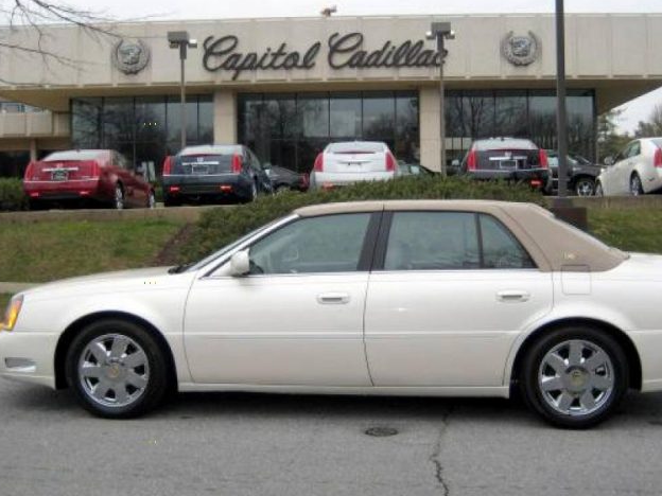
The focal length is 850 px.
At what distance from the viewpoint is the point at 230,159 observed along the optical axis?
55.9ft

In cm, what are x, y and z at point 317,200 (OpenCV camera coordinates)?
(-18, -66, 1174)

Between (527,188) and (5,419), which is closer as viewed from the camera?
(5,419)

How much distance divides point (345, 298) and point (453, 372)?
0.87 metres

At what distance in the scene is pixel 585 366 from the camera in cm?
549

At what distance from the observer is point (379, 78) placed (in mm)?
31589

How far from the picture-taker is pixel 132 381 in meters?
5.85

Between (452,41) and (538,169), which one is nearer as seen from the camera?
(538,169)

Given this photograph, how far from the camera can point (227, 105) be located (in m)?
33.6

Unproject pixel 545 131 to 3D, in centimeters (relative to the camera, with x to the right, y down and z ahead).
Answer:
(864, -467, 3366)

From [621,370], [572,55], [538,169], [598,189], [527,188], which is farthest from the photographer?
[572,55]

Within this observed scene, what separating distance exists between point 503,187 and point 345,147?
5058 millimetres

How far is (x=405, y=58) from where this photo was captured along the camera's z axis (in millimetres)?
31216

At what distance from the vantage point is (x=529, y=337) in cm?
554

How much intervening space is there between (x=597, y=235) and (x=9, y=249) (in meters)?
9.83

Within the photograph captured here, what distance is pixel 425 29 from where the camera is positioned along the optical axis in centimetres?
3129

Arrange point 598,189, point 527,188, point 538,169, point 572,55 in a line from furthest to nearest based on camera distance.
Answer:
point 572,55
point 598,189
point 538,169
point 527,188

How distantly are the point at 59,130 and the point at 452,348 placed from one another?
3929 cm

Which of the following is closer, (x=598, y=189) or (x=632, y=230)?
(x=632, y=230)

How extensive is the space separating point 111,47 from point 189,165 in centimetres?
1704

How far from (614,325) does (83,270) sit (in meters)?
9.71

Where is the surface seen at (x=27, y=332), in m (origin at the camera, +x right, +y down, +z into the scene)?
(-2.11, 0.58, 5.96)

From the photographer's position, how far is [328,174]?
15568mm
